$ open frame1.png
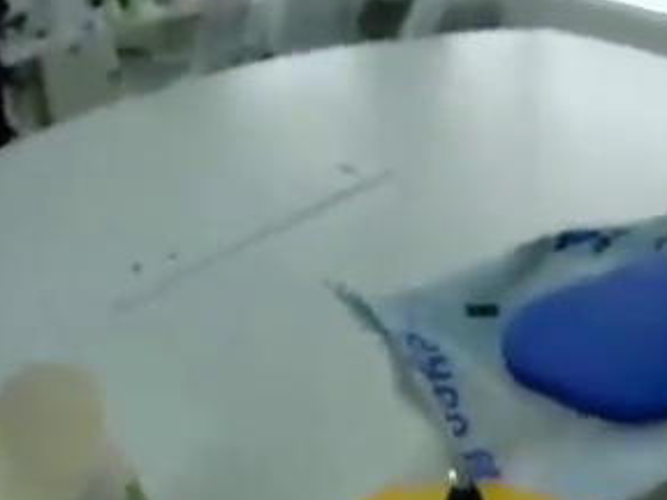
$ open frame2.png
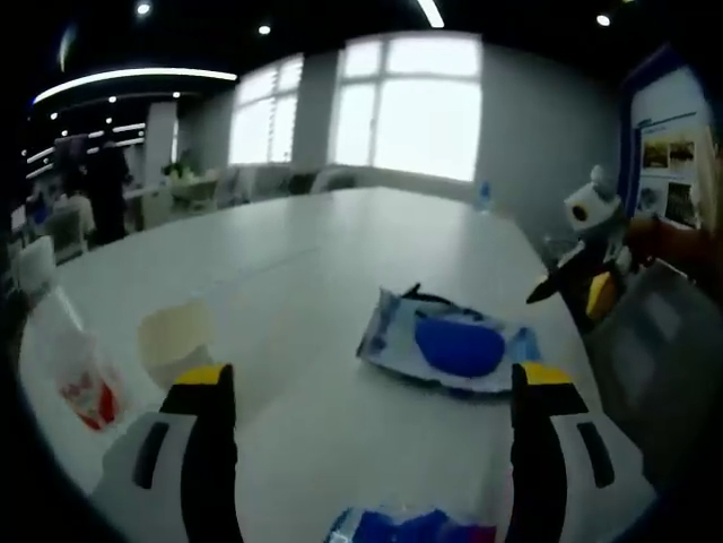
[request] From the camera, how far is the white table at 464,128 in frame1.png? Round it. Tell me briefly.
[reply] I'd say 60 cm.
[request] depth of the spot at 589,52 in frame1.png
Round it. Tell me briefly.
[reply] The spot at 589,52 in frame1.png sits about 129 cm away.
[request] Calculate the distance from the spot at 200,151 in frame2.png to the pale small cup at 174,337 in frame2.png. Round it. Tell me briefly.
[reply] I'd say 598 cm.
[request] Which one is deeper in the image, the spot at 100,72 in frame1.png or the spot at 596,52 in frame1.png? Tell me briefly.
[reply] I'd go with the spot at 100,72 in frame1.png.
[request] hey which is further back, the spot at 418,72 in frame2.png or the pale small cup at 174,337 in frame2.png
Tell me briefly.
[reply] The spot at 418,72 in frame2.png, I'd say.
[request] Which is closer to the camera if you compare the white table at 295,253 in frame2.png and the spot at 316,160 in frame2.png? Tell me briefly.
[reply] I'd say the white table at 295,253 in frame2.png.
